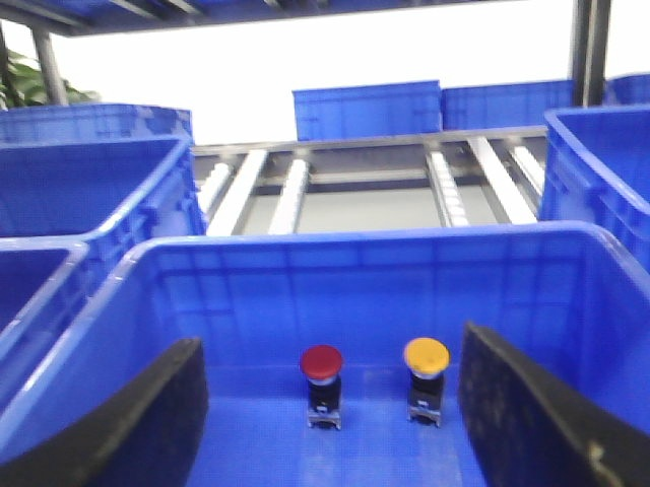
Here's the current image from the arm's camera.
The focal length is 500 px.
Seen from the camera, does reaching the red button located at column 321, row 362 from its right put the hand between the yellow button located at column 428, row 357 and the red button located at column 321, row 362? yes
If a tool sweeps the red button located at column 321, row 362 rightward in the camera image, does the red button located at column 321, row 362 get closer to the yellow button located at column 428, row 357? yes
